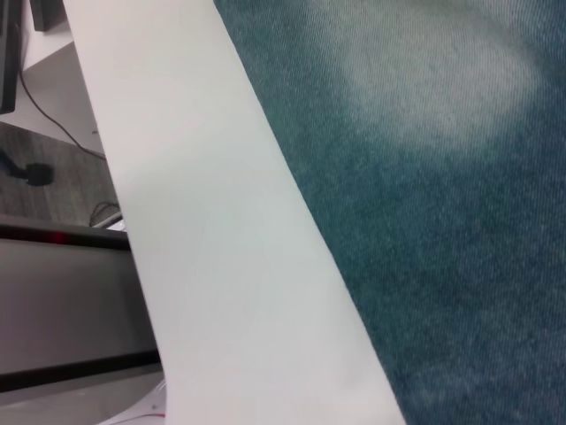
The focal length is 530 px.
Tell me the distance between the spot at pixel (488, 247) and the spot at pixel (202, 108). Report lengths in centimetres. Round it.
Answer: 15 centimetres
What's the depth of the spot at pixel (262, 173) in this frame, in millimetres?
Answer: 252 millimetres
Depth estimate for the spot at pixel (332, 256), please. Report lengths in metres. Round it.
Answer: 0.23 metres
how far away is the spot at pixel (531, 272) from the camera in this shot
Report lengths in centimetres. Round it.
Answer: 20 centimetres
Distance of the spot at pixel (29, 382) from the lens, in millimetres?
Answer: 478 millimetres
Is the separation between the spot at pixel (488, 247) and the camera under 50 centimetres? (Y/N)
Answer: Y
